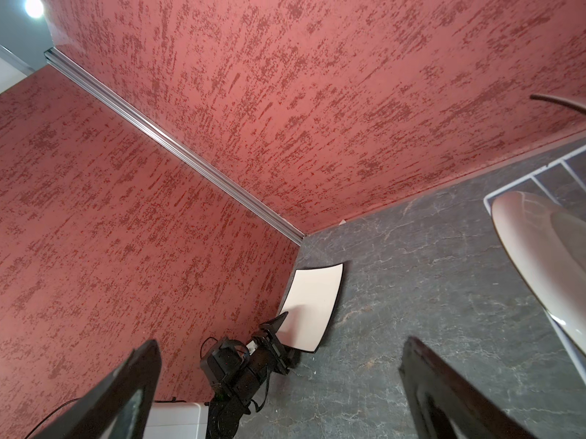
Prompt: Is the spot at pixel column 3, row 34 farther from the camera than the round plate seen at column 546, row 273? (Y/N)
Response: Y

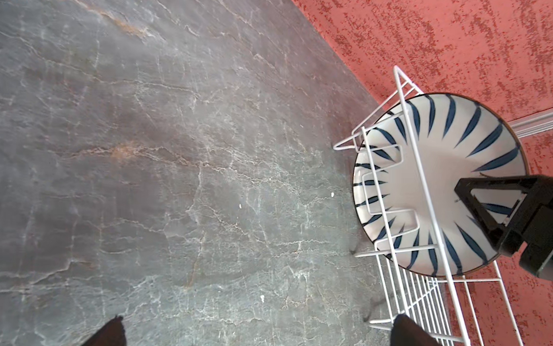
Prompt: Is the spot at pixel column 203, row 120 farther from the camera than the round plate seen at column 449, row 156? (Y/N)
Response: N

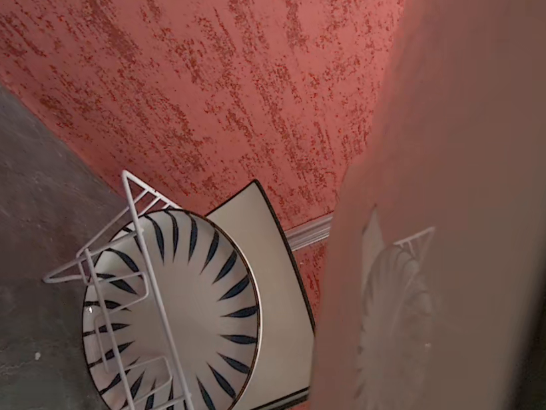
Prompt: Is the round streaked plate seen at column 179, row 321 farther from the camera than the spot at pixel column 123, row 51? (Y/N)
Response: N

